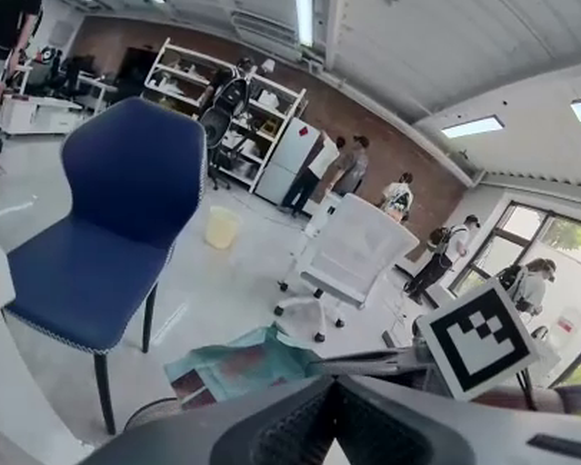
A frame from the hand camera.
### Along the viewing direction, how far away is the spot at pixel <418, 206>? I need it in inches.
161.5 inches

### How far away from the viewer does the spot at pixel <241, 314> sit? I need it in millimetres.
1168 millimetres

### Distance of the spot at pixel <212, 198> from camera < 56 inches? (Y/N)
N

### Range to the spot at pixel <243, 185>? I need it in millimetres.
4137 millimetres

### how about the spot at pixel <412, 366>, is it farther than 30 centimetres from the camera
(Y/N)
N

